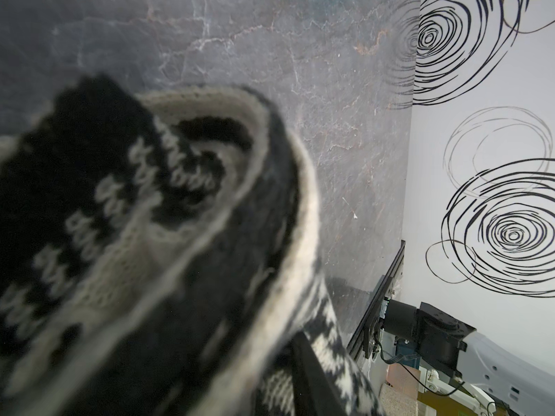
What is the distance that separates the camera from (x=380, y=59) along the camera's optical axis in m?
0.329

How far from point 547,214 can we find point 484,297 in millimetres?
246

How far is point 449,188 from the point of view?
0.640m

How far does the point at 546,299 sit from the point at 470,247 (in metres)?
0.178

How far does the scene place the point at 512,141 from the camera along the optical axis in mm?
552

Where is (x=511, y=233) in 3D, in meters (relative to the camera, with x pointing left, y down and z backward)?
(-0.576, 0.059, -0.583)

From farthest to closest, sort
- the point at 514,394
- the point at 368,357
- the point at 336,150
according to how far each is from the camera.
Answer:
the point at 368,357
the point at 514,394
the point at 336,150

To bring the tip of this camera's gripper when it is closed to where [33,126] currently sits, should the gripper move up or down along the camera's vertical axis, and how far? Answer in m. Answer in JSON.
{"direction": "up", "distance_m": 0.073}

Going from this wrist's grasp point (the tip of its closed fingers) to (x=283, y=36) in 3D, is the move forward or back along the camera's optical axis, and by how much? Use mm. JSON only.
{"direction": "forward", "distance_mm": 59}

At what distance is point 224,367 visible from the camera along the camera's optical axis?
6.8 cm

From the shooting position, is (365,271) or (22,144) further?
(365,271)

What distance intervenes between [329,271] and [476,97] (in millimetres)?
617

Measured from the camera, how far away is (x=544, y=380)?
0.322m

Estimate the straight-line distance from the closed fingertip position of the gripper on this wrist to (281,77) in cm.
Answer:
14.6

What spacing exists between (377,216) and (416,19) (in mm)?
412

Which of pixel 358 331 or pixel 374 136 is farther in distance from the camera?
pixel 358 331

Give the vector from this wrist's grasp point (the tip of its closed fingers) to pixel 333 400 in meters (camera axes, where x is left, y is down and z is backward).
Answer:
(-0.016, -0.005, 0.035)

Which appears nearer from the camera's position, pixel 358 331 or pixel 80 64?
pixel 80 64

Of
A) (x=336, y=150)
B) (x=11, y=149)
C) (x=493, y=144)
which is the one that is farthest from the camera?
(x=493, y=144)

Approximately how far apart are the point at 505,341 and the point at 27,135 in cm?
96.7

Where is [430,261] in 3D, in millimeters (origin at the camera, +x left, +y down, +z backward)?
(-459, 151, -706)

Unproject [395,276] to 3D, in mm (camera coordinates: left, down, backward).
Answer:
(-311, 170, -620)

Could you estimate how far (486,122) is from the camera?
573 mm

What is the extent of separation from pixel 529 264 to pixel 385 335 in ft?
1.356

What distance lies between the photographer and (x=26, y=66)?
6.3cm

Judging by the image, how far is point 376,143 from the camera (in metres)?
0.361

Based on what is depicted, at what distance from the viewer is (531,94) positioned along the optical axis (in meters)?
0.522
